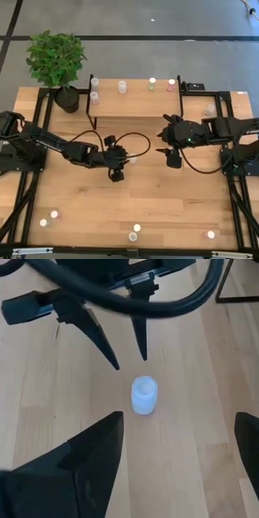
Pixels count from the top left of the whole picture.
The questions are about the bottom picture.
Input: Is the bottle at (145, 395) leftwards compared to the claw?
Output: Yes.
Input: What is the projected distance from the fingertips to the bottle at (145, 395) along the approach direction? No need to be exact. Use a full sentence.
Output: In the gripper's forward direction, the gap from the tips to the bottle at (145, 395) measures 17 cm.
